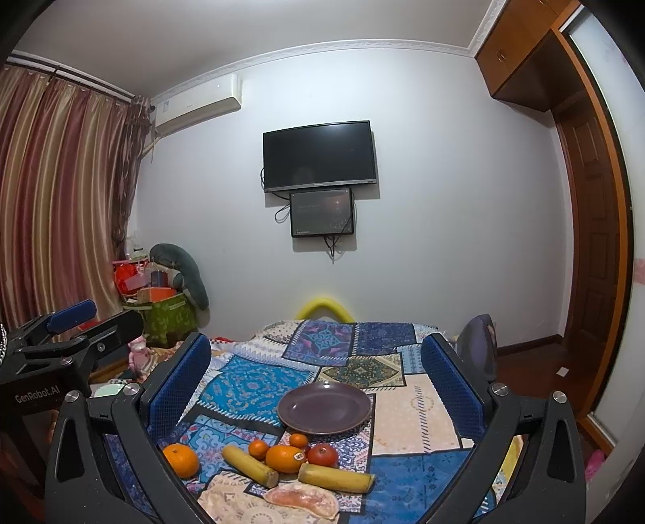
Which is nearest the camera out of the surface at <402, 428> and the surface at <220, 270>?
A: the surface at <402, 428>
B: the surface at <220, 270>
A
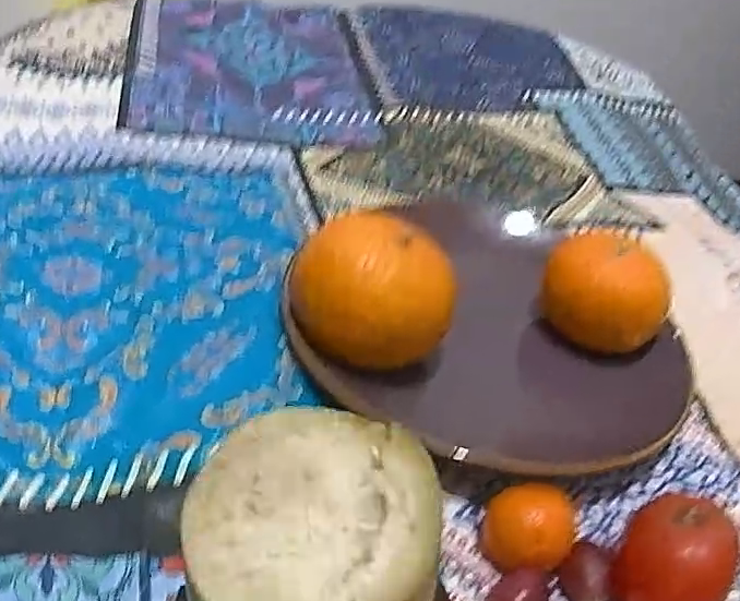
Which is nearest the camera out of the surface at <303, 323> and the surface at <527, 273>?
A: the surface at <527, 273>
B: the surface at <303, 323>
B
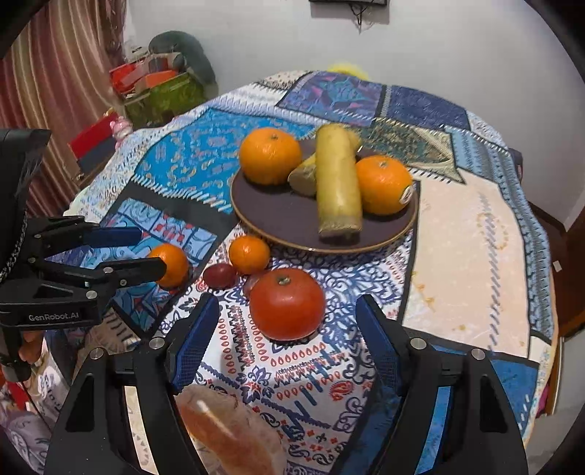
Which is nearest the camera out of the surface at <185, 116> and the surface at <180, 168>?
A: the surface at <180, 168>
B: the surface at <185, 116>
A
